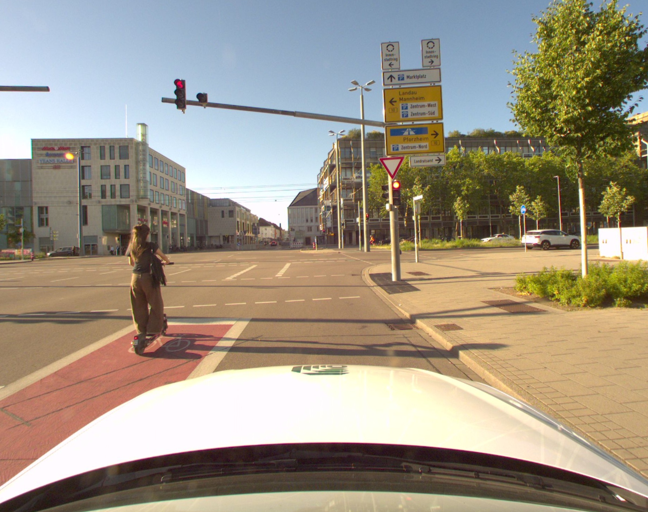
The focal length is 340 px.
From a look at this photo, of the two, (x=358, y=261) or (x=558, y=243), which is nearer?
(x=358, y=261)

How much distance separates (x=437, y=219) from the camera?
67.6 meters

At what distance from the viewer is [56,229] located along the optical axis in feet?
194

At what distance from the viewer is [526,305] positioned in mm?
6653

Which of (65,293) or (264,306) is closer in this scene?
(264,306)

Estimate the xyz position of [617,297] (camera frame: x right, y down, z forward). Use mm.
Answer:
(5307, 731, 6350)

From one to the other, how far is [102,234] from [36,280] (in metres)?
54.6

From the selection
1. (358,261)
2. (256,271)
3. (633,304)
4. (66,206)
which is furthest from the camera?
(66,206)

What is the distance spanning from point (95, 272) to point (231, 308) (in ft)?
45.3

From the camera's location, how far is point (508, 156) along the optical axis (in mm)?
56943

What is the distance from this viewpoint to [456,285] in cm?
943

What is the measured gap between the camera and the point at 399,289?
943 cm

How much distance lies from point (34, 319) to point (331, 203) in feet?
202

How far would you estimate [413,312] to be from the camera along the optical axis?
21.6 feet

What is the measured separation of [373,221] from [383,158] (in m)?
55.6

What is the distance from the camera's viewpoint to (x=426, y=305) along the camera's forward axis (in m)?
7.21

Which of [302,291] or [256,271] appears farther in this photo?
[256,271]

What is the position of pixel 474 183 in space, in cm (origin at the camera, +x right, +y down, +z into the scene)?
(2384, -1134, 5410)

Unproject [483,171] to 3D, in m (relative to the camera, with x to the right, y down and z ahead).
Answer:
(29.82, -15.58, 63.49)

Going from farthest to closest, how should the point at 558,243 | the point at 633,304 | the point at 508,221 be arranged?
the point at 508,221
the point at 558,243
the point at 633,304

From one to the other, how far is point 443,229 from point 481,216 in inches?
305

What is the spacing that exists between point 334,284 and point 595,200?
77075 millimetres

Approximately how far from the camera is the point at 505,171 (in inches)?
2376
